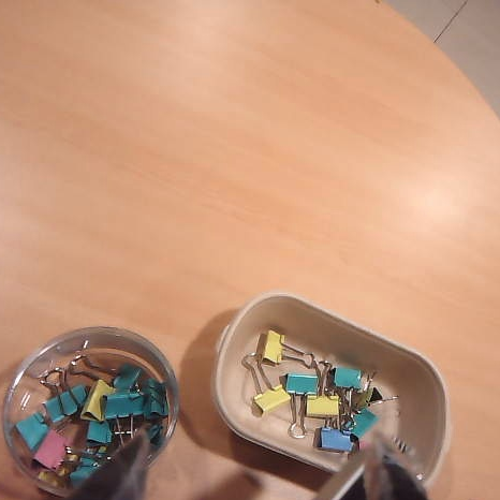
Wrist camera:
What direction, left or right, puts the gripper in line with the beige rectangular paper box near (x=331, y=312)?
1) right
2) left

1

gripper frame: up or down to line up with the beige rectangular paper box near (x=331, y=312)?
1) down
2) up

1

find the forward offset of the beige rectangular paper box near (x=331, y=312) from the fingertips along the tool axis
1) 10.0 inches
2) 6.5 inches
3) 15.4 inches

1

